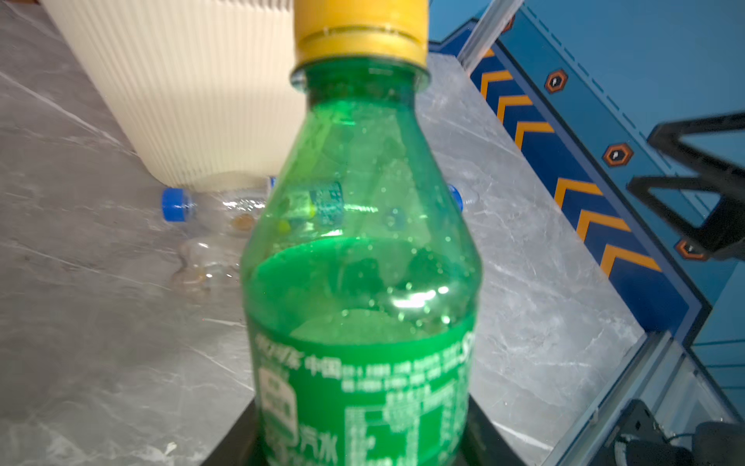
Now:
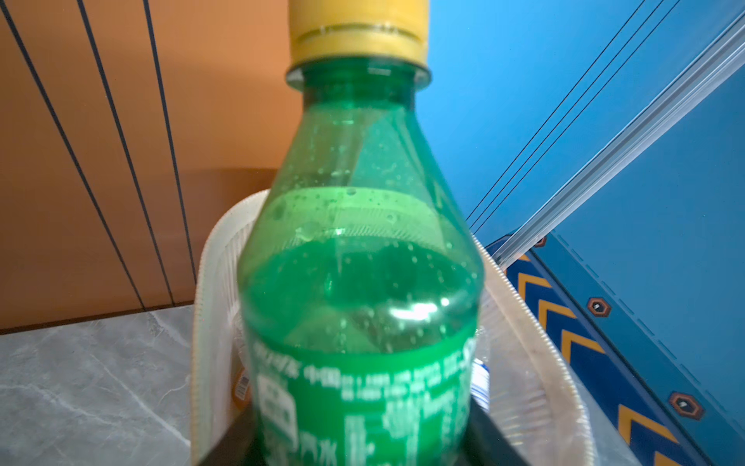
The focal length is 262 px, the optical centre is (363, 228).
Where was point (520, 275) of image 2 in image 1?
[484, 75]
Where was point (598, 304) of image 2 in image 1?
[556, 78]
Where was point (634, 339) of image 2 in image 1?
[584, 105]
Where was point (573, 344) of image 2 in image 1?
[526, 133]
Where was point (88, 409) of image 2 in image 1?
out of view
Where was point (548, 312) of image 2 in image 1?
[507, 108]
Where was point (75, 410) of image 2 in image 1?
out of view
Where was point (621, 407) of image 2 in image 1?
[559, 179]
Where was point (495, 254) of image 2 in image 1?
[459, 56]
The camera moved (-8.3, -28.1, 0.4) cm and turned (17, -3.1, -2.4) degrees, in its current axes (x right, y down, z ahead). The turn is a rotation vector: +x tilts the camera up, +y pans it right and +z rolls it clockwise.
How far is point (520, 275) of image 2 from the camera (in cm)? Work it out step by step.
In image 1: (484, 75)
Lens distortion: small, but non-square pixels can throw off triangulation
Estimated depth ≈ 77.3 cm
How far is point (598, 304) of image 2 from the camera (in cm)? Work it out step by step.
In image 1: (556, 78)
Lens distortion: small, but non-square pixels can throw off triangulation
Estimated depth ≈ 61.5 cm
